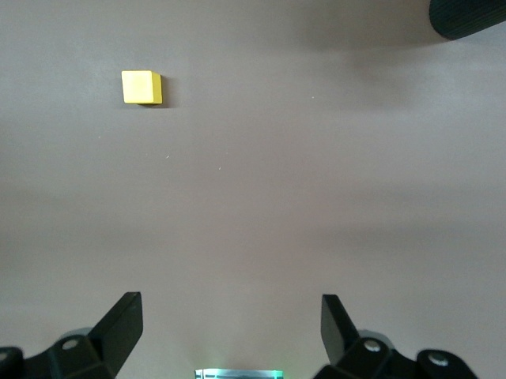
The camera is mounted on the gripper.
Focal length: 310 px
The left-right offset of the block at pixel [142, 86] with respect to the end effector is 16.5 cm to the left.
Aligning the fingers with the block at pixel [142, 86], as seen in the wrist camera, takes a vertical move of 18.8 cm up.
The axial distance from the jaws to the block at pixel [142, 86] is 34.7 cm.
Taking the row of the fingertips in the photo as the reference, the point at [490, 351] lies below it.
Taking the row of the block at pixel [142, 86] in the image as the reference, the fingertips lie below it.
